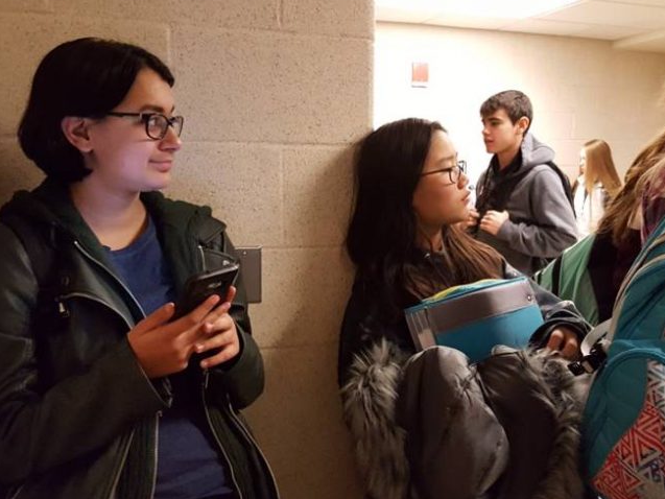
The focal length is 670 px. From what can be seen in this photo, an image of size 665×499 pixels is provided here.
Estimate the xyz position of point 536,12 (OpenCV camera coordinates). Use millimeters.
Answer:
(1416, -1654, 4542)

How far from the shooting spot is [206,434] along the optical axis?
1160 mm

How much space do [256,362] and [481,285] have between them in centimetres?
48

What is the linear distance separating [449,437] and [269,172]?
2.17 feet

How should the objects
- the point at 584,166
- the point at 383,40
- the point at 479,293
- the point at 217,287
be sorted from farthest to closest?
the point at 383,40
the point at 584,166
the point at 479,293
the point at 217,287

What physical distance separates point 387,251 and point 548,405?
0.49 meters

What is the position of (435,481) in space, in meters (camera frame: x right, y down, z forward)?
(0.18, 0.41, 1.18)

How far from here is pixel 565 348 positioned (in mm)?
1344

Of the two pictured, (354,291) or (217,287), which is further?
(354,291)

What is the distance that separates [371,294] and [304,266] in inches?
6.4

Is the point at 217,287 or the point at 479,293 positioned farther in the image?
the point at 479,293

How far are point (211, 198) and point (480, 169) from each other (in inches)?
161

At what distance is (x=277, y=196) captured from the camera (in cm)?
145

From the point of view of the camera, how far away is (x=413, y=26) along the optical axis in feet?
16.1

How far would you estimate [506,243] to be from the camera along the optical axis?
2527 mm

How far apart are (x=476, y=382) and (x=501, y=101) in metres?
1.82

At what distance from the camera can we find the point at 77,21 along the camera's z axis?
1.30 meters

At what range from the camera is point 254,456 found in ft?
3.88

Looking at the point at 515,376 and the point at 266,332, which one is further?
the point at 266,332

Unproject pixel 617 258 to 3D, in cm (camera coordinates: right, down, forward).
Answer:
(69, 2, 158)

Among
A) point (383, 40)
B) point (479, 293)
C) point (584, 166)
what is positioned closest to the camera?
point (479, 293)

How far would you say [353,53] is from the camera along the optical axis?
4.77 ft

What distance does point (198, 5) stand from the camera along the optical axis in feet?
4.46
